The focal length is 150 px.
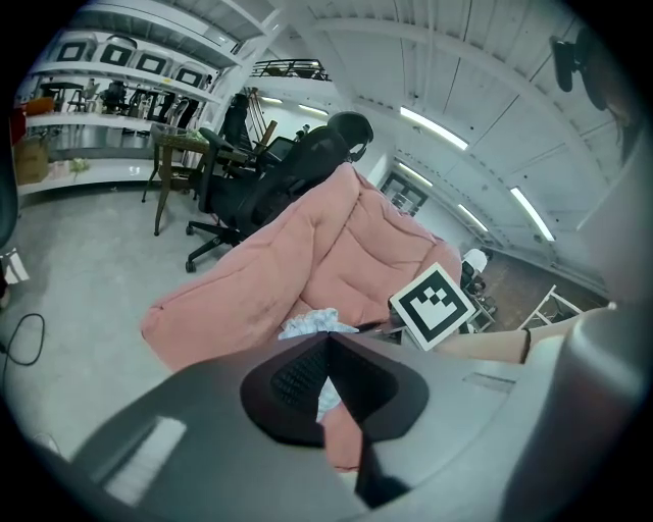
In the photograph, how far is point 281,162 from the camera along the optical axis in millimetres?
534

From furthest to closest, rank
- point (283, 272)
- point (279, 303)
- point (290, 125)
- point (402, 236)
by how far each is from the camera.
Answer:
point (290, 125)
point (402, 236)
point (283, 272)
point (279, 303)

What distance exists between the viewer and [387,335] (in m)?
0.154

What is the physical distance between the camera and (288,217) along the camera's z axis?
14.58 inches

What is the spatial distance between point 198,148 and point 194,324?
3.563 feet

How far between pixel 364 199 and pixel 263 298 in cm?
51.0

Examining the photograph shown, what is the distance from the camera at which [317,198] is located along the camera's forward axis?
0.435m

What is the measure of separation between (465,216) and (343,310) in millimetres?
6174

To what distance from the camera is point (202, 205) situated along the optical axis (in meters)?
0.621

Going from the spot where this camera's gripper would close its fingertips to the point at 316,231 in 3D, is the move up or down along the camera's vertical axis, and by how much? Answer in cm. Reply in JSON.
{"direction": "up", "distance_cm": 13.2}

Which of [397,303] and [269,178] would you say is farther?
[269,178]

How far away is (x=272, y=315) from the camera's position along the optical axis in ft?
0.787

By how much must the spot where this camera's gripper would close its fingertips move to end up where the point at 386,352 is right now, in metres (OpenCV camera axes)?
(0.023, -0.005, -0.041)

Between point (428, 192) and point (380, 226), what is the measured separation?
544.0 cm

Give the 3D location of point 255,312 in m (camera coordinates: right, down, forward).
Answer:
(-0.098, 0.075, 0.198)

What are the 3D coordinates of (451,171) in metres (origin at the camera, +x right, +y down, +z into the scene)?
(3.277, -2.277, 3.041)

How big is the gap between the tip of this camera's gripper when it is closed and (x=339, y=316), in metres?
0.419

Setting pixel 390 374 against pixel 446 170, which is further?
pixel 446 170

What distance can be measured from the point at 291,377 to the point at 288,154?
2.119ft

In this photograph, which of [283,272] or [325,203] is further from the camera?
[325,203]

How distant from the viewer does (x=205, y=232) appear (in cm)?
102.4

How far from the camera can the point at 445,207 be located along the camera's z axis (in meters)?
4.364

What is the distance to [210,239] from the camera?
1009mm

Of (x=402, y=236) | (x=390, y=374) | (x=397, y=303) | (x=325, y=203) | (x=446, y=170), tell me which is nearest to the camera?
(x=390, y=374)

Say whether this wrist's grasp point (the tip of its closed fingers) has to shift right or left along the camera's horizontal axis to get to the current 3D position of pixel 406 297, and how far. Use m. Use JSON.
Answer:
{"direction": "right", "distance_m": 0.074}

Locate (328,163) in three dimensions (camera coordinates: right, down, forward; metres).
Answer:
(0.010, -0.408, 0.599)

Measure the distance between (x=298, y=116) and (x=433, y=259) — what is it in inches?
223.25
